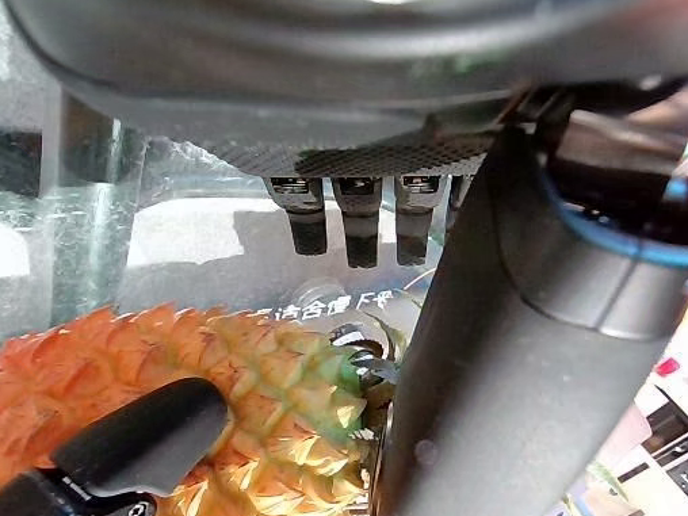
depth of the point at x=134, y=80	2.2 inches.
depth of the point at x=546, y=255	1.9 inches.
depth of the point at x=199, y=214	12.1 inches.
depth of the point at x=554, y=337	2.0 inches.
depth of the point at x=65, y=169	9.6 inches.
